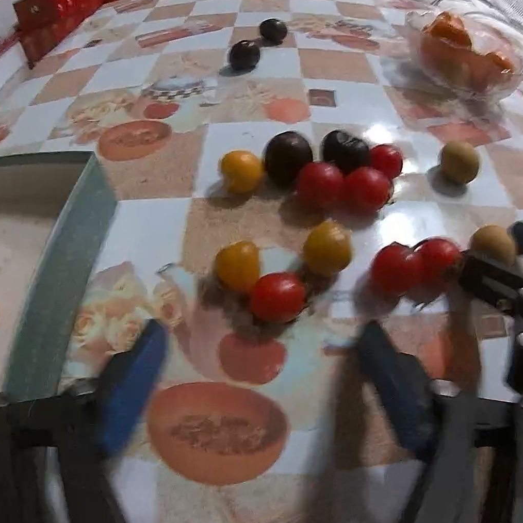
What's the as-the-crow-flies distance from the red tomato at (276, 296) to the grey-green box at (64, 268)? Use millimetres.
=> 85 mm or so.
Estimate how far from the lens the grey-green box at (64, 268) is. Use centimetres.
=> 11.0 cm, roughly.
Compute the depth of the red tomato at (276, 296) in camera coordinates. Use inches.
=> 4.5 in, roughly.
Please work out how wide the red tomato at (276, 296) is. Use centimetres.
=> Maybe 2.2 cm.
